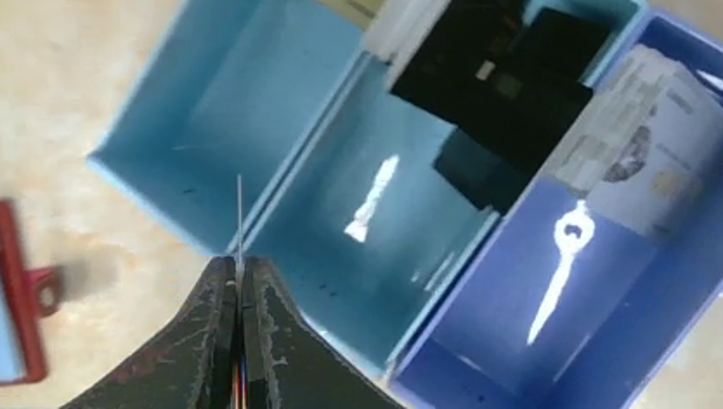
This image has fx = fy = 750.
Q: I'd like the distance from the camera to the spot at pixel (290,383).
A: Close to 0.084 m.
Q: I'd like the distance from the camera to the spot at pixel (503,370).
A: Close to 0.363 m.
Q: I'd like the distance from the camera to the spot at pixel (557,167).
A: Close to 0.278 m.
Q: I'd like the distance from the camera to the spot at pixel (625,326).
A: Close to 0.328 m.
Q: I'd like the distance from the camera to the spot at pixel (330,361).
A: Close to 0.092 m.
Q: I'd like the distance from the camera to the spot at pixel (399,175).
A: Close to 0.360 m.
